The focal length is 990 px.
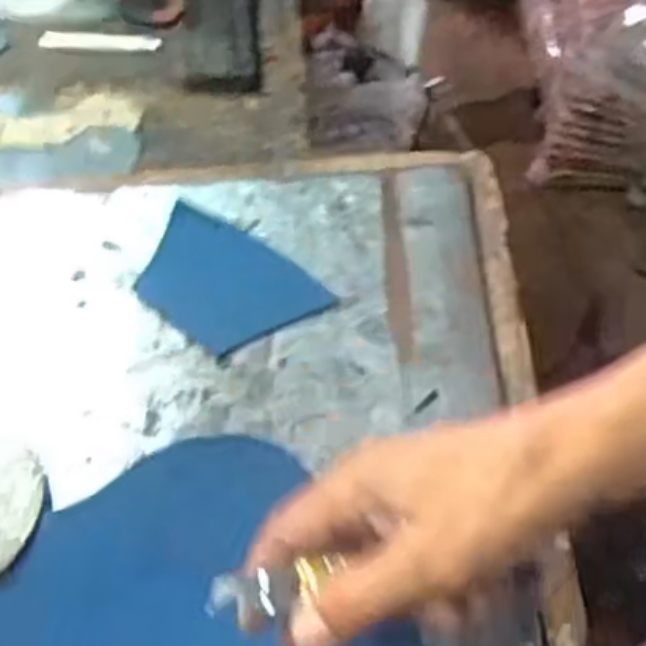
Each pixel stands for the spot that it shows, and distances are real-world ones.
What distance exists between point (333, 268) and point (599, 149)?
52.32 inches

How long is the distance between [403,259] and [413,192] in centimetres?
4.8

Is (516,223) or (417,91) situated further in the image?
(516,223)

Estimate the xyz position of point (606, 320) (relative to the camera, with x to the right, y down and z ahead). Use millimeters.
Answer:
(483, -5, 1682)

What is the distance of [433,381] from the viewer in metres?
0.523

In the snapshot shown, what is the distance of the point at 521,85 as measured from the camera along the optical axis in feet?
6.692

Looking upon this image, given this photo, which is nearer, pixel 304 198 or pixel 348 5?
pixel 304 198

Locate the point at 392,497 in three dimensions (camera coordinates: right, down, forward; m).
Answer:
(0.026, 0.064, 0.367)

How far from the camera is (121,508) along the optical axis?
483 mm

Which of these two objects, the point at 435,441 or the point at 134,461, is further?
the point at 134,461

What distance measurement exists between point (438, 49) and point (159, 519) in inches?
66.54

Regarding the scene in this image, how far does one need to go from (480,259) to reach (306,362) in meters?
0.127

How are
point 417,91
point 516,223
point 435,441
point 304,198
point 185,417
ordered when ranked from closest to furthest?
point 435,441 → point 185,417 → point 304,198 → point 417,91 → point 516,223

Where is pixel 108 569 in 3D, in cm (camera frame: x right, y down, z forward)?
(-10.0, 11.5, 46.3)

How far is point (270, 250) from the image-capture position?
577mm

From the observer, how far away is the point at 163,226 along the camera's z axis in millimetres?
596

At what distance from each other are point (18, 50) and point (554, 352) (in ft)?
3.663

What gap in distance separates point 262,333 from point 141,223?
112mm

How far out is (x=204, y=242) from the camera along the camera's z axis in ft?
1.913

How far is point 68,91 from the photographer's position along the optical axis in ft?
2.381

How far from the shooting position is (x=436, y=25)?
2035 mm

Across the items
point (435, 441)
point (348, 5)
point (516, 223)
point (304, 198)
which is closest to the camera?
point (435, 441)

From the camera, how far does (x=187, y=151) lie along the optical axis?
2.226 feet
